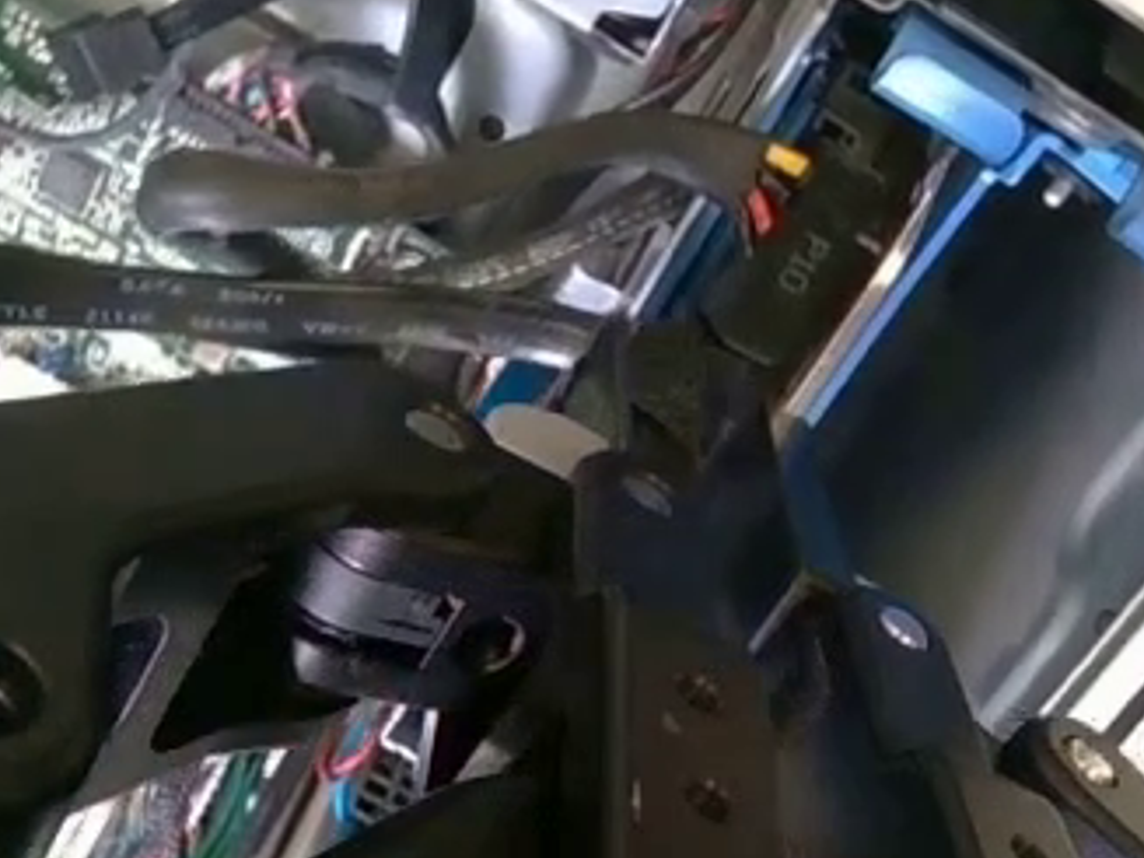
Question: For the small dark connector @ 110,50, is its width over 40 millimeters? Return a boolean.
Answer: False

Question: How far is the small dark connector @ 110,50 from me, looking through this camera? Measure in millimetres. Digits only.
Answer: 257

